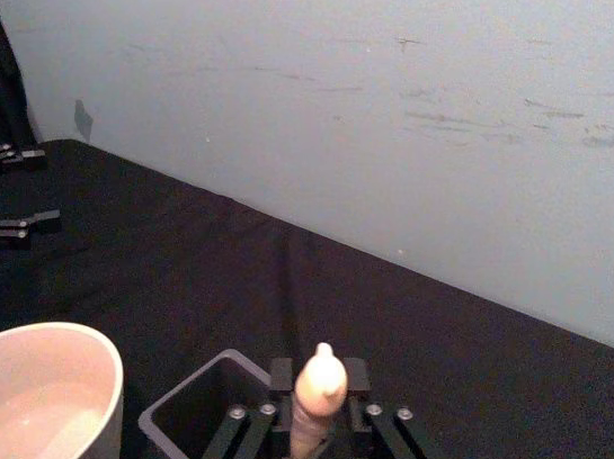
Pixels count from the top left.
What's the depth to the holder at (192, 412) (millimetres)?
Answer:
Close to 208 millimetres.
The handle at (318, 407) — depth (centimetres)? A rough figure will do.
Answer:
Somewhere near 14 centimetres.
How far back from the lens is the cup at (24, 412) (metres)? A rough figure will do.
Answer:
I'd say 0.30 metres.
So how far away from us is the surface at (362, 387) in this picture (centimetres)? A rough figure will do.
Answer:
The surface at (362, 387) sits about 14 centimetres away.
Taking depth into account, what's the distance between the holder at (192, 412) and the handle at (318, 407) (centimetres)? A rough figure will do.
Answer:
About 10 centimetres.
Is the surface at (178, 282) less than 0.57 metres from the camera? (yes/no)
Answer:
Yes.
